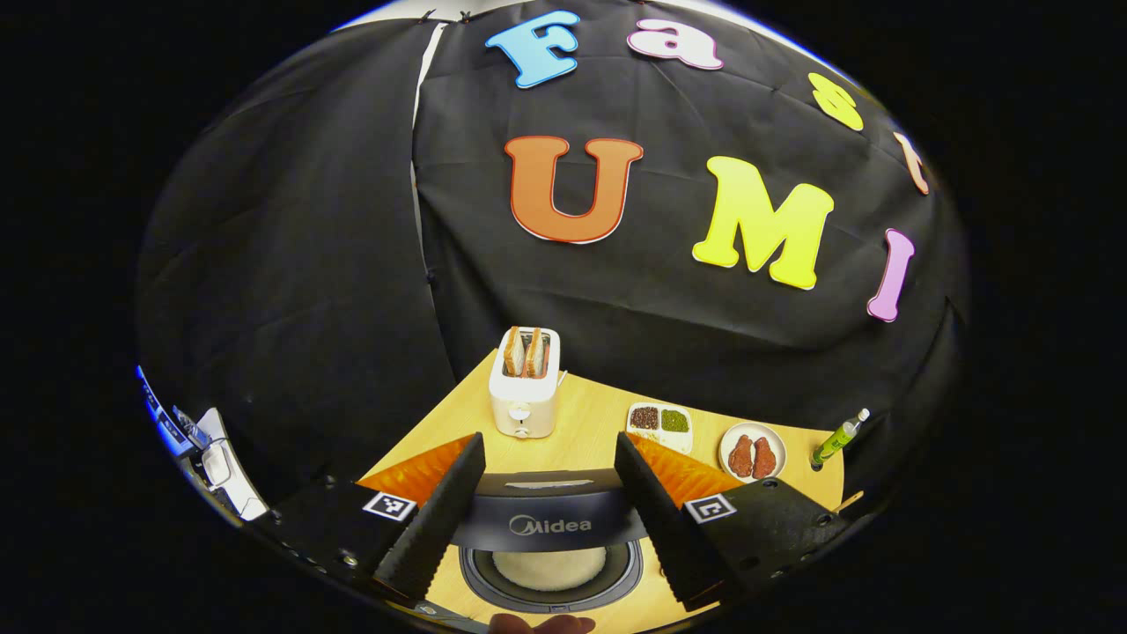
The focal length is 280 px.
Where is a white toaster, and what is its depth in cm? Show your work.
Pixel: (522, 397)
Endpoints: (490, 380), (556, 384)
Span in the image = √((556 − 490)² + (384 − 380)²) = 66 px
True span ≈ 10.6 cm
Depth = focal length × true span ÷ span in the image = 280 × 10.6 ÷ 66 = 45.0 cm
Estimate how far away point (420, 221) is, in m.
0.684
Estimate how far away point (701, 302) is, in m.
0.599
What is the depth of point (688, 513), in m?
0.063
